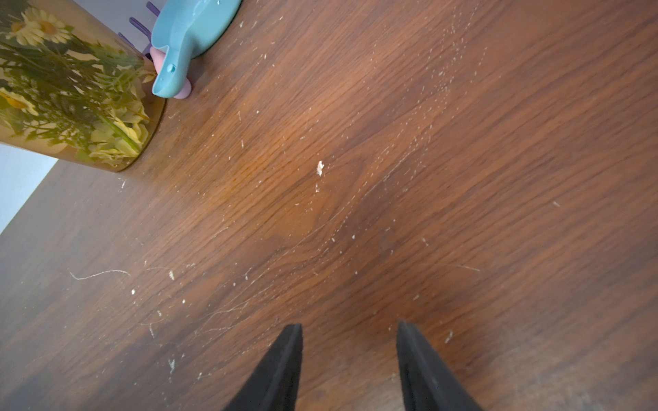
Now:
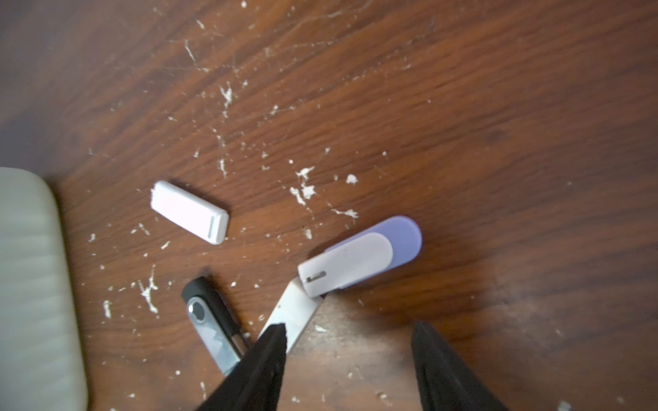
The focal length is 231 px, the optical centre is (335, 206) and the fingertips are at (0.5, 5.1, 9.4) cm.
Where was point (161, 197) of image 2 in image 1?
out of view
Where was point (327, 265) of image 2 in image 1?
out of view
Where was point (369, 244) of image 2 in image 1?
out of view
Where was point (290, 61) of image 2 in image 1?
[208, 340]
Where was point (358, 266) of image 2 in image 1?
out of view
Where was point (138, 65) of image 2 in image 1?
[119, 341]
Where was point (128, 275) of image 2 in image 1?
out of view
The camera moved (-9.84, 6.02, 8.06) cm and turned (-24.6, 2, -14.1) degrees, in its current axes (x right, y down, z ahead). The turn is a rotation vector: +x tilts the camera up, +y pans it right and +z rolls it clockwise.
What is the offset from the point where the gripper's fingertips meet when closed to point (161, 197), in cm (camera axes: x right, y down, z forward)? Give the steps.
In image 1: out of view, so can't triangulate
Depth ≈ 15.5 cm
Right of the camera = (x − centre x) × depth / focal length = (161 − 335) × 15.5 / 231 = -11.7 cm
Down from the camera = (y − centre y) × depth / focal length = (197 − 206) × 15.5 / 231 = -0.6 cm
Offset = (right, down, depth) − fingertips = (-11.7, -0.6, 15.5) − (0.5, 5.1, 9.4) = (-12.2, -5.7, 6.1) cm
If I closed now, would that point be between the fingertips? no
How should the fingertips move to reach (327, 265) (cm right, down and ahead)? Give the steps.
In image 1: out of view, so can't triangulate
Depth ≈ 11.1 cm
Right of the camera = (x − centre x) × depth / focal length = (327 − 335) × 11.1 / 231 = -0.4 cm
Down from the camera = (y − centre y) × depth / focal length = (265 − 206) × 11.1 / 231 = 2.8 cm
Offset = (right, down, depth) − fingertips = (-0.4, 2.8, 11.1) − (0.5, 5.1, 9.4) = (-0.9, -2.3, 1.7) cm
If I closed now, would that point be between the fingertips? no
